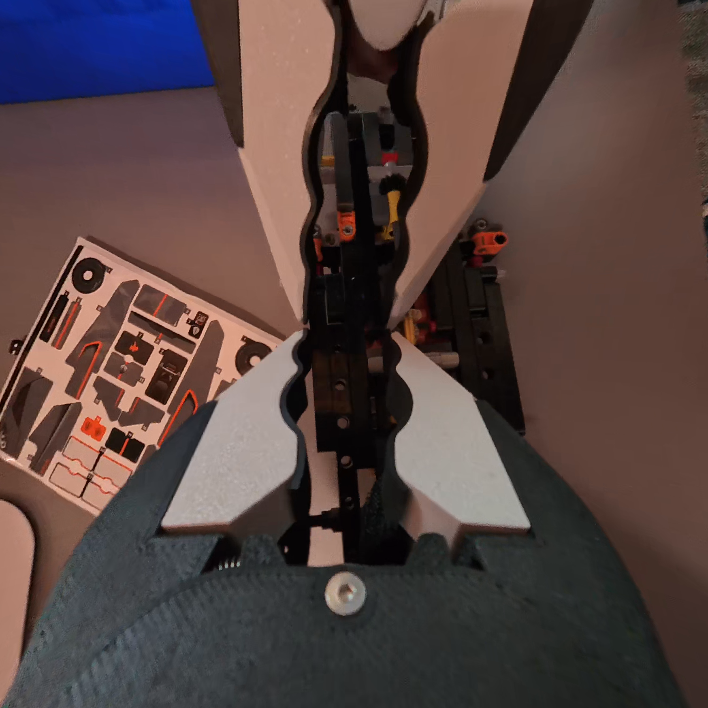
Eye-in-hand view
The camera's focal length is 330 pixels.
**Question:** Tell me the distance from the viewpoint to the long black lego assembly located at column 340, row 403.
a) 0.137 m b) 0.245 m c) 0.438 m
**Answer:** a)

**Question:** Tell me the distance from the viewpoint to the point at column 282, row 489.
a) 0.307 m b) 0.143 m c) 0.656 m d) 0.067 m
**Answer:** d)

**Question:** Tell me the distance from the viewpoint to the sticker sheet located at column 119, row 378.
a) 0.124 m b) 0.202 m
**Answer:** b)

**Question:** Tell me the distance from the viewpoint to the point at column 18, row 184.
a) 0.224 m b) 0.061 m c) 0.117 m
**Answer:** a)

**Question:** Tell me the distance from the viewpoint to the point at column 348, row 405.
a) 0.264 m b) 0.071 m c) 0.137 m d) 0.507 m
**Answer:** c)

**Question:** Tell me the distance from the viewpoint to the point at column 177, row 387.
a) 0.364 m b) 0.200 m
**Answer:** b)

